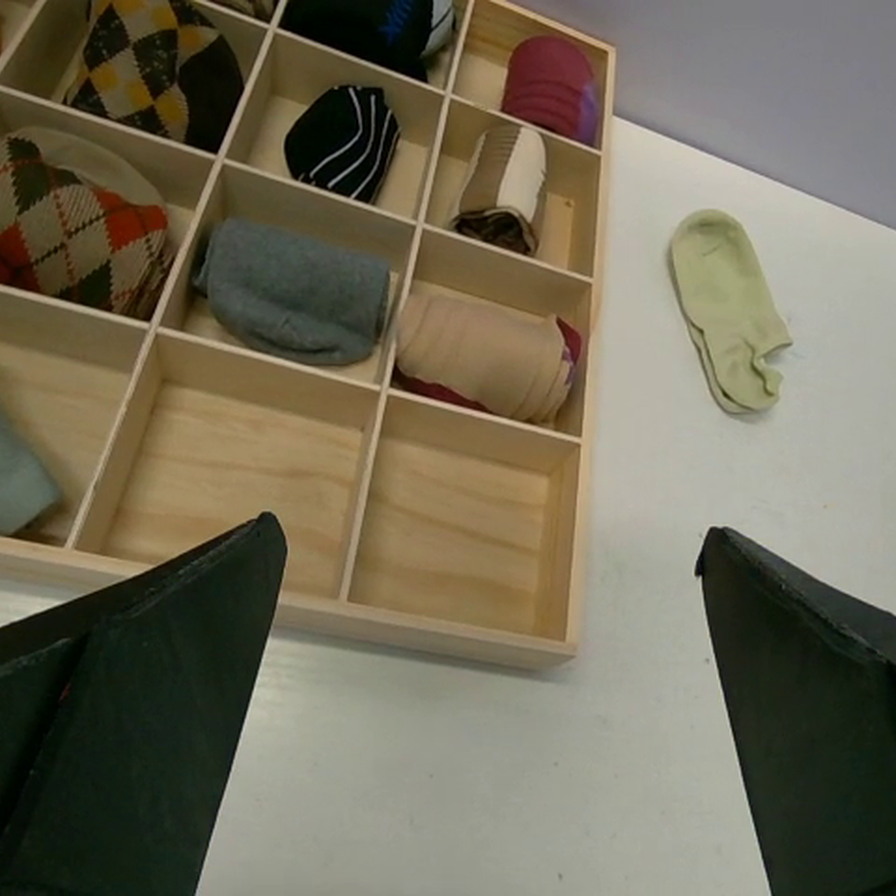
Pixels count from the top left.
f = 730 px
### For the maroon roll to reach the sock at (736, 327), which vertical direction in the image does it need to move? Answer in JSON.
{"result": "down"}

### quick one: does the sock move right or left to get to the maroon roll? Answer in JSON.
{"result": "left"}

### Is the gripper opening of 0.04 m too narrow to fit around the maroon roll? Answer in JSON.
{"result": true}

